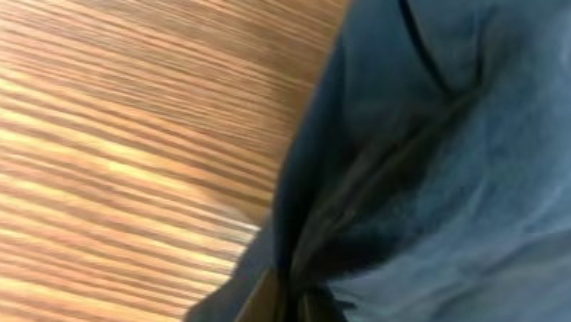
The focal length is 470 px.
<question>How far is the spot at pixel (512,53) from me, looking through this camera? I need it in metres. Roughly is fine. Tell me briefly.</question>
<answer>The range from the camera to the spot at pixel (512,53) is 0.21 metres.</answer>
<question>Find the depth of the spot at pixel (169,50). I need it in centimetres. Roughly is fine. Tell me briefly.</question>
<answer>The spot at pixel (169,50) is at a depth of 18 centimetres.</answer>
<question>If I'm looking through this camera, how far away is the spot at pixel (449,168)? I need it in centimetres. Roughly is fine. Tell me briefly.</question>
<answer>The spot at pixel (449,168) sits 22 centimetres from the camera.</answer>
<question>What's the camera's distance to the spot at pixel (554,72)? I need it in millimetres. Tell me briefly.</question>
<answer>The depth of the spot at pixel (554,72) is 216 millimetres.</answer>
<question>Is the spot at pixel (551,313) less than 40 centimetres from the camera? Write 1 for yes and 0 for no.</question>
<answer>1</answer>
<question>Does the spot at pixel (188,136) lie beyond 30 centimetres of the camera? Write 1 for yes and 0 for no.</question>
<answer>0</answer>
